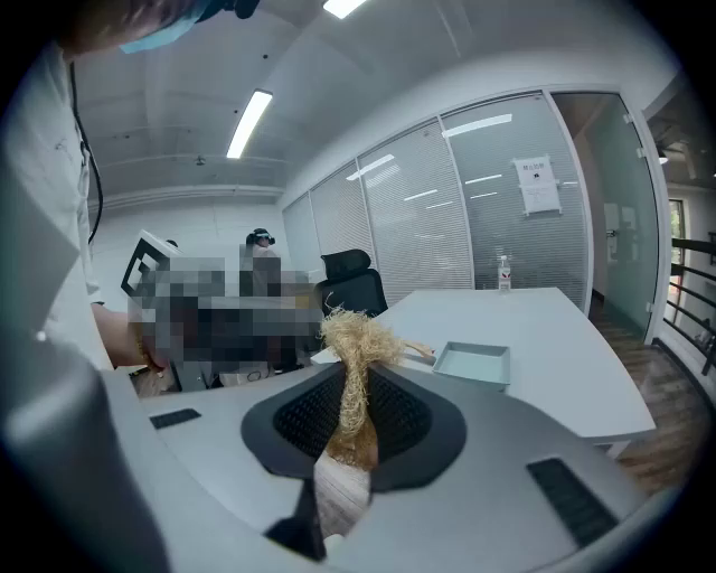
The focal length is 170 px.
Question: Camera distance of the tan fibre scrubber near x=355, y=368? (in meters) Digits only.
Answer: 0.102

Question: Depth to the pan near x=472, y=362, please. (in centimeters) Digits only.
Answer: 35.3

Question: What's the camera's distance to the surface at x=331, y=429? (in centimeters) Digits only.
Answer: 8.8

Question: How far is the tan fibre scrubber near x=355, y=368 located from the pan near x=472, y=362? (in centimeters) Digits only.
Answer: 39.8

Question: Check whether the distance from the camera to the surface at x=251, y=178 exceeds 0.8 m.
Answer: Yes

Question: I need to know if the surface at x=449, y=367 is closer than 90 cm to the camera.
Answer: Yes

